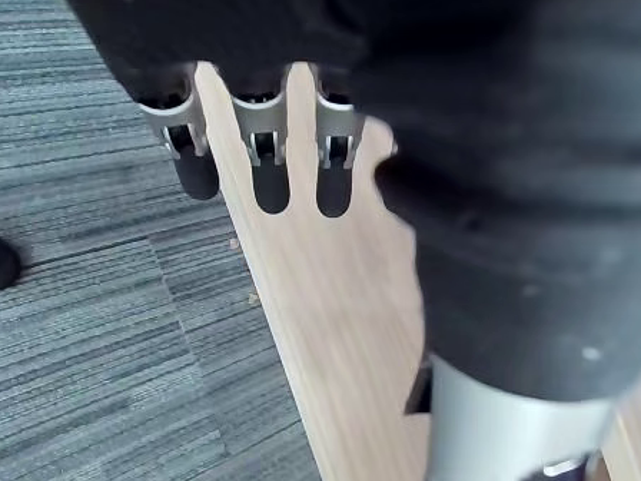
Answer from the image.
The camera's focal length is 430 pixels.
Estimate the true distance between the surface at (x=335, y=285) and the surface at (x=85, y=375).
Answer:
~13.8 inches.
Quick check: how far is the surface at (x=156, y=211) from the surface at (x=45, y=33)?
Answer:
~10.4 inches.
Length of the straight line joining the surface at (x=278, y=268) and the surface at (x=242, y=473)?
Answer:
~11.5 inches.
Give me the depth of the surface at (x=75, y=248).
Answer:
~21.7 inches.
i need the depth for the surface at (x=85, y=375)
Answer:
~20.5 inches.
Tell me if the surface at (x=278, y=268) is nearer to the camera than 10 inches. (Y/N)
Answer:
N.
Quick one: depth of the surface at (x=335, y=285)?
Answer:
~25.2 inches.
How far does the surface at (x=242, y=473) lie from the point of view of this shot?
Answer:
~22.7 inches.
